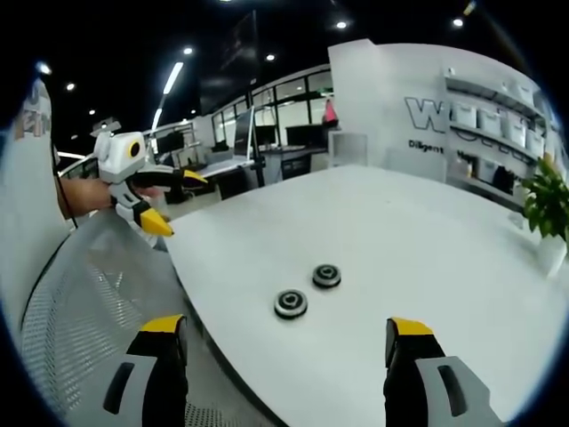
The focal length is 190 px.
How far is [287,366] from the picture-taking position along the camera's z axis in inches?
6.33

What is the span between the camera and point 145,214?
0.186m

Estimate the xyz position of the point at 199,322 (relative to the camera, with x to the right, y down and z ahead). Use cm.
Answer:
(-12.8, 14.2, 22.9)

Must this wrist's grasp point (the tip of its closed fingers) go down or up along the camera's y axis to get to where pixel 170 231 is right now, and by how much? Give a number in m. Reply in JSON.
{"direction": "up", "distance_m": 0.055}

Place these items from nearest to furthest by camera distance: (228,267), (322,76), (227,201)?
1. (228,267)
2. (227,201)
3. (322,76)

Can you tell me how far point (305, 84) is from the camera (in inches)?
110.61

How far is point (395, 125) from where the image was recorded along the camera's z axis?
1.882 m

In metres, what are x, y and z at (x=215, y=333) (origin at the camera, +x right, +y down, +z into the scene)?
(-0.092, 0.139, 0.201)

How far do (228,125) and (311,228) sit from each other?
4.801 meters

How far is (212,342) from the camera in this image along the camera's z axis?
0.650 ft

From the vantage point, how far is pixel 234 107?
3929 millimetres

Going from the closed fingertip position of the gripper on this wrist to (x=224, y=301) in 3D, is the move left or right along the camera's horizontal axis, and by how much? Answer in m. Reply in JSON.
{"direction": "left", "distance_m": 0.097}

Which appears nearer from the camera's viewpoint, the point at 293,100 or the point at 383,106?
the point at 383,106

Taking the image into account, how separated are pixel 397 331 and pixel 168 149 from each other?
12.626ft

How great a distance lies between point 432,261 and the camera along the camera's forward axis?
278 mm

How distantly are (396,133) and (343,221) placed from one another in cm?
228.6

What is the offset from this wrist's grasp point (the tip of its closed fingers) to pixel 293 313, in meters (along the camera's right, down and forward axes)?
(0.004, 0.045, 0.086)

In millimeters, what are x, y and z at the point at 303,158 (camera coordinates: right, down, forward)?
(218, -869, 2332)

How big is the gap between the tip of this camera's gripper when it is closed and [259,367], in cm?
10.5

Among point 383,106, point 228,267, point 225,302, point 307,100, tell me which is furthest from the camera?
point 307,100

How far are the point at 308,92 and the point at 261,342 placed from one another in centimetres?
381.0

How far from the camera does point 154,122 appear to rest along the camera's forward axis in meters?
3.274

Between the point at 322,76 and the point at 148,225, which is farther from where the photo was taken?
the point at 322,76

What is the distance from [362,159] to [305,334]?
1868mm

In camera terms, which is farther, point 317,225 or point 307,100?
point 307,100

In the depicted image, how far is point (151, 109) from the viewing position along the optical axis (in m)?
2.778

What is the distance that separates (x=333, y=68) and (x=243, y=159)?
2.345 metres
